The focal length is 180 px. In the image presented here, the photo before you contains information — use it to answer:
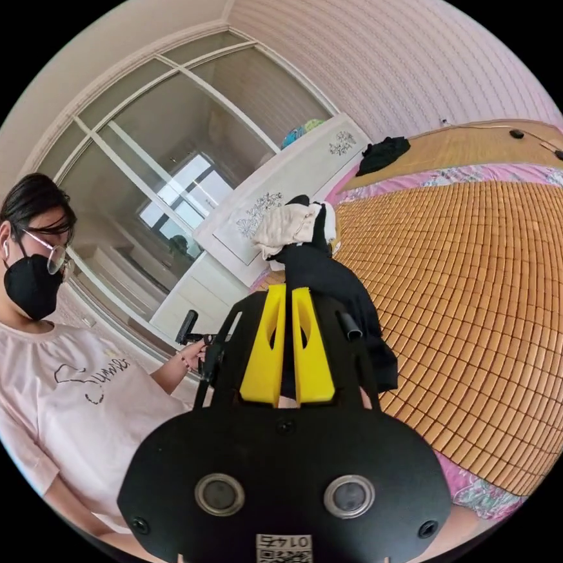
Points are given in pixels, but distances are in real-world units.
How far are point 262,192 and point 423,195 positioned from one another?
3.414 ft

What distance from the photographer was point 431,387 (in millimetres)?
230

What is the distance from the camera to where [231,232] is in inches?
48.38

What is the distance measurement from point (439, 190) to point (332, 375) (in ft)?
3.011

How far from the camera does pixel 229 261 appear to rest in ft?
4.177

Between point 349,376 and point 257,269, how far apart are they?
132.4 cm

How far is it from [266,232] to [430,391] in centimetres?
79.7

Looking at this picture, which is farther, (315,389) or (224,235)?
(224,235)

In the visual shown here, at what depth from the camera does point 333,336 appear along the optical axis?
0.078m

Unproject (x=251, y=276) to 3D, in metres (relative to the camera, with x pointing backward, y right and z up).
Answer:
(-1.361, -0.225, 0.034)

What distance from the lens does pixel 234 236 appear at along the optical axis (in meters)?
1.244

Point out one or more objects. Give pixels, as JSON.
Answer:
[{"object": "pants", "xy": [327, 285]}, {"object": "person", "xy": [60, 382]}]

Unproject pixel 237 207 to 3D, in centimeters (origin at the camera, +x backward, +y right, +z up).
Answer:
(-120.7, -31.7, 51.8)

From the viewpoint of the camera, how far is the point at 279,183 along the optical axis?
1.277 meters

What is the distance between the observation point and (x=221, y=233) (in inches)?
47.54

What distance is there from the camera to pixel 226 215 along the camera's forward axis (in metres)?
1.193

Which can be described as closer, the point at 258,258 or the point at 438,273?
the point at 438,273

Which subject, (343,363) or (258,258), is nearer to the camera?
(343,363)
